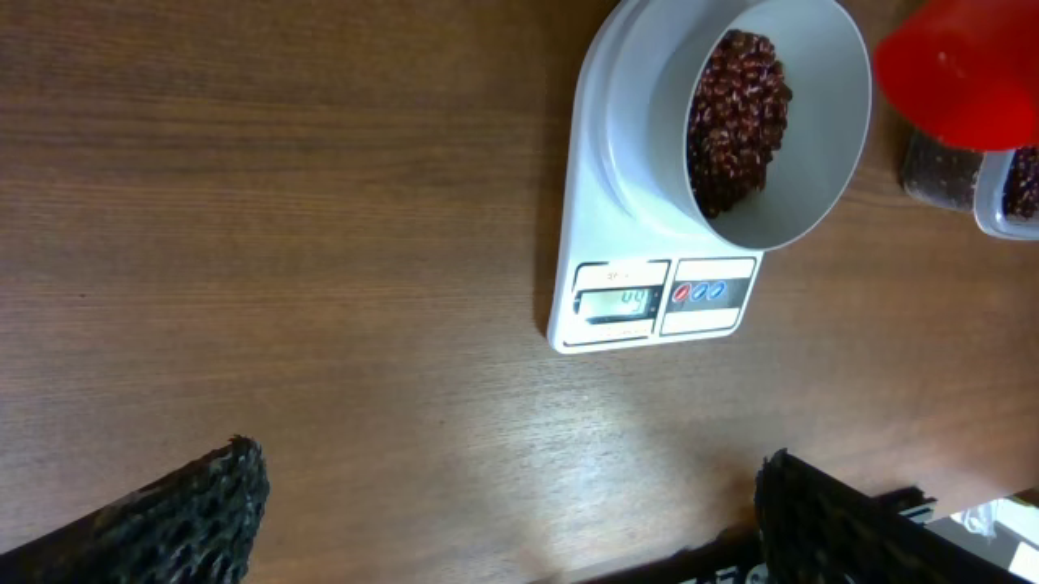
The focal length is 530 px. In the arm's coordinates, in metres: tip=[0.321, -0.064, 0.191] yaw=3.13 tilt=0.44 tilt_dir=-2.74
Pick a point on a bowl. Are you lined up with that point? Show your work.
Bowl: at (809, 30)
Spot straight below the gripper: (366, 254)
Error right in the image ≈ 0.212 m
Error up in the image ≈ 0.112 m
Image right, in the arm's axes = (cos(yaw), sin(yaw)) = (cos(3.13), sin(3.13)) = (-1.000, 0.012)
Image up, in the arm's axes = (-sin(yaw), cos(yaw)) = (-0.012, -1.000)
Move = error right × image right + error up × image up = 0.212 × (-1.000, 0.012) + 0.112 × (-0.012, -1.000) = (-0.213, -0.109) m
New position = tip + move = (0.321, -0.064) + (-0.213, -0.109) = (0.108, -0.173) m
Distance to move = √((-0.213)² + (-0.109)²) = 0.239 m
Lined up (within 0.02 m)? 0.239 ≥ 0.02, so no
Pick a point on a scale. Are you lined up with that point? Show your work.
Scale: at (655, 281)
Spot straight below the gripper: (366, 254)
Error right in the image ≈ 0.171 m
Error up in the image ≈ -0.027 m
Image right, in the arm's axes = (cos(yaw), sin(yaw)) = (cos(3.13), sin(3.13)) = (-1.000, 0.012)
Image up, in the arm's axes = (-sin(yaw), cos(yaw)) = (-0.012, -1.000)
Move = error right × image right + error up × image up = 0.171 × (-1.000, 0.012) + (-0.027) × (-0.012, -1.000) = (-0.171, 0.029) m
New position = tip + move = (0.321, -0.064) + (-0.171, 0.029) = (0.150, -0.035) m
Distance to move = √((-0.171)² + 0.029²) = 0.173 m
Lined up (within 0.02 m)? 0.173 ≥ 0.02, so no
